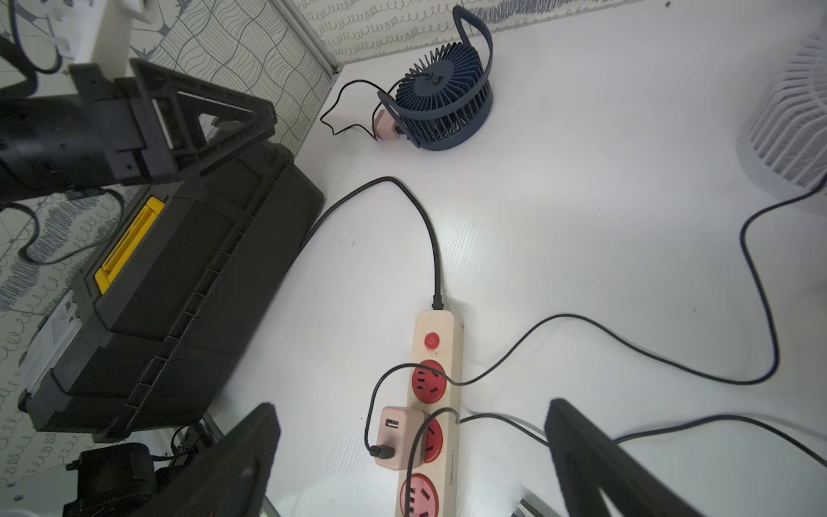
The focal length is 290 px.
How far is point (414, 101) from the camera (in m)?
0.406
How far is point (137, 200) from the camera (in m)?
0.431
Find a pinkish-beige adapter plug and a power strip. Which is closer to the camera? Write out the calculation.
Pinkish-beige adapter plug: at (400, 421), depth: about 24.1 cm
Power strip: at (437, 327), depth: about 30.7 cm
Comparison: 24.1 < 30.7
Closer: pinkish-beige adapter plug
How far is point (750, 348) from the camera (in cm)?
21.4
